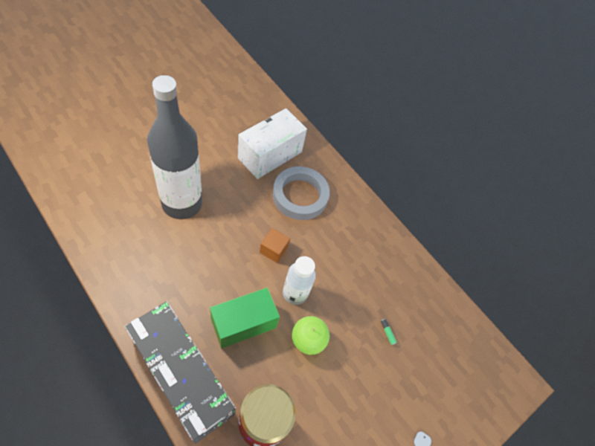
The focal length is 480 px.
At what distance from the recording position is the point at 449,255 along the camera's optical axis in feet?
5.664

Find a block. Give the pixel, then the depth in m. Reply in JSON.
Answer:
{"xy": [244, 317], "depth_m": 0.743}

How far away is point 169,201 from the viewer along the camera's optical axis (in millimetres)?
828

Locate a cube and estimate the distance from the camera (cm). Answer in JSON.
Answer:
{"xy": [274, 245], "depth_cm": 83.4}

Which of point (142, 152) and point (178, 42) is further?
point (178, 42)

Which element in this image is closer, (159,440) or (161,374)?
(161,374)

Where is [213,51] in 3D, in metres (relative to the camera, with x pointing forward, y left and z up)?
(1.104, 0.194, 0.397)

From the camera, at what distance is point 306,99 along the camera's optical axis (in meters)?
2.009

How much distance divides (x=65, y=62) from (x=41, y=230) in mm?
738

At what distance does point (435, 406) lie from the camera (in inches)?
30.41

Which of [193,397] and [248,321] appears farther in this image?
[248,321]

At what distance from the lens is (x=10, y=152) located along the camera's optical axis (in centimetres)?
90.0

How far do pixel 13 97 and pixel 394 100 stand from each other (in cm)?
152.0

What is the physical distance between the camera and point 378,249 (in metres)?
0.903

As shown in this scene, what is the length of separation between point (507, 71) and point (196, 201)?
1.968 metres

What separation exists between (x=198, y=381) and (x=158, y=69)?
0.699 meters

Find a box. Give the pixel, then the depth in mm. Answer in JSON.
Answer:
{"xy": [271, 143], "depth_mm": 899}

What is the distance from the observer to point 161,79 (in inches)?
25.22

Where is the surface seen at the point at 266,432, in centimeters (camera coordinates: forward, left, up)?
(62.0, 4.0, -27.3)

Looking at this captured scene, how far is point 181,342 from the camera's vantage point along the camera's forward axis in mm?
702
